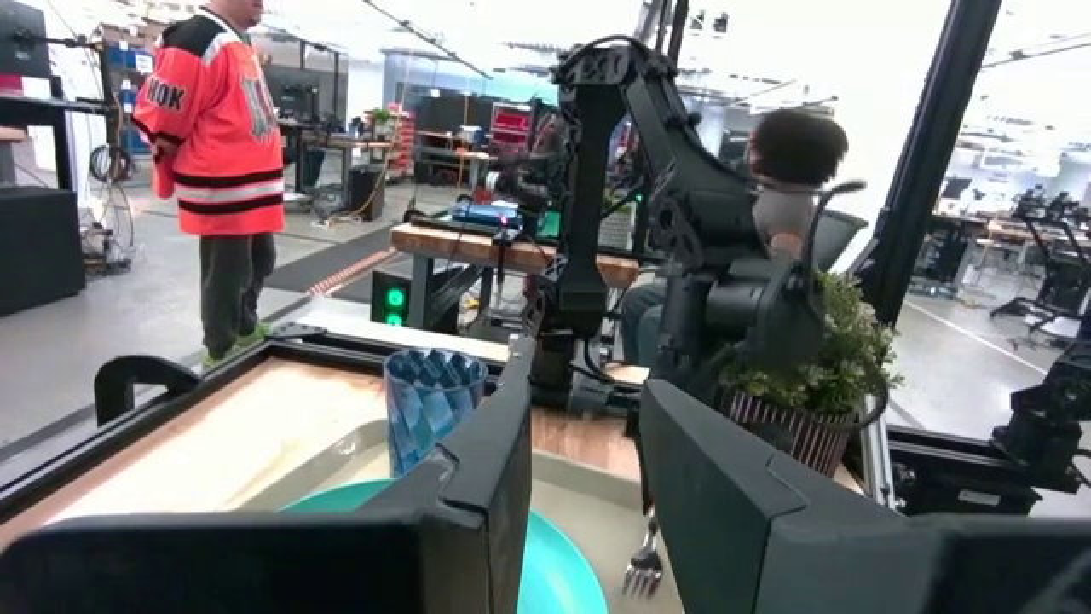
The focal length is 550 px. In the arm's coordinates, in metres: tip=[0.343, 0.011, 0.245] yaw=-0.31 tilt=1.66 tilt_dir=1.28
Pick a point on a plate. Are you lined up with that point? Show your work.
Plate: pixel (558, 587)
Going straight down, the gripper lands: below the picture
Error right in the picture ≈ 0.025 m
Error up in the picture ≈ 0.219 m
Picture right, in the arm's axes = (cos(yaw), sin(yaw)) = (cos(-0.31), sin(-0.31)) = (0.952, -0.305)
Picture up, in the arm's axes = (-sin(yaw), cos(yaw)) = (0.305, 0.952)
Move = error right × picture right + error up × picture up = 0.025 × (0.952, -0.305) + 0.219 × (0.305, 0.952) = (0.091, 0.201) m
Goal = tip + move = (0.343, 0.011) + (0.091, 0.201) = (0.434, 0.212) m
Length of the move = √(0.091² + 0.201²) = 0.221 m
Lined up (within 0.02 m)? 0.221 ≥ 0.02, so no
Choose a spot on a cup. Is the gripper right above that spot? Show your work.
Cup: pixel (433, 377)
Going straight down, the gripper lands: below the picture
Error right in the picture ≈ -0.100 m
Error up in the picture ≈ 0.370 m
Picture right, in the arm's axes = (cos(yaw), sin(yaw)) = (cos(-0.31), sin(-0.31)) = (0.952, -0.305)
Picture up, in the arm's axes = (-sin(yaw), cos(yaw)) = (0.305, 0.952)
Move = error right × picture right + error up × picture up = -0.100 × (0.952, -0.305) + 0.370 × (0.305, 0.952) = (0.018, 0.383) m
Goal = tip + move = (0.343, 0.011) + (0.018, 0.383) = (0.361, 0.394) m
Length of the move = √(0.018² + 0.383²) = 0.383 m
Lined up (within 0.02 m)? 0.383 ≥ 0.02, so no
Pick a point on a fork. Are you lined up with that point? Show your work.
Fork: pixel (645, 563)
Going straight down, the gripper lands: below the picture
Error right in the picture ≈ 0.098 m
Error up in the picture ≈ 0.272 m
Picture right, in the arm's axes = (cos(yaw), sin(yaw)) = (cos(-0.31), sin(-0.31)) = (0.952, -0.305)
Picture up, in the arm's axes = (-sin(yaw), cos(yaw)) = (0.305, 0.952)
Move = error right × picture right + error up × picture up = 0.098 × (0.952, -0.305) + 0.272 × (0.305, 0.952) = (0.176, 0.229) m
Goal = tip + move = (0.343, 0.011) + (0.176, 0.229) = (0.519, 0.240) m
Length of the move = √(0.176² + 0.229²) = 0.289 m
Lined up (within 0.02 m)? 0.289 ≥ 0.02, so no
